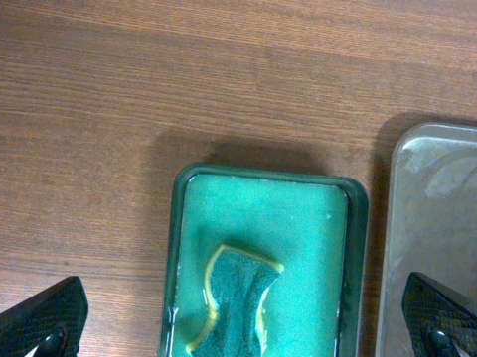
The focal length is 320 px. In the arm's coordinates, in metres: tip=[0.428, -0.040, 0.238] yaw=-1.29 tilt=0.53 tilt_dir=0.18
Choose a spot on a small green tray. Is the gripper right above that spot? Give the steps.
Small green tray: at (353, 203)
Where the gripper would land: (230, 228)
Error right in the picture ≈ 0.128 m
Error up in the picture ≈ 0.028 m
Picture right, in the arm's axes = (cos(yaw), sin(yaw)) = (cos(-1.29), sin(-1.29)) = (0.277, -0.961)
Picture up, in the arm's axes = (-sin(yaw), cos(yaw)) = (0.961, 0.277)
Move = error right × picture right + error up × picture up = 0.128 × (0.277, -0.961) + 0.028 × (0.961, 0.277) = (0.062, -0.115) m
Goal = tip + move = (0.428, -0.040) + (0.062, -0.115) = (0.490, -0.155) m
Distance to move = √(0.062² + (-0.115)²) = 0.131 m
Lined up (within 0.02 m)? 0.131 ≥ 0.02, so no
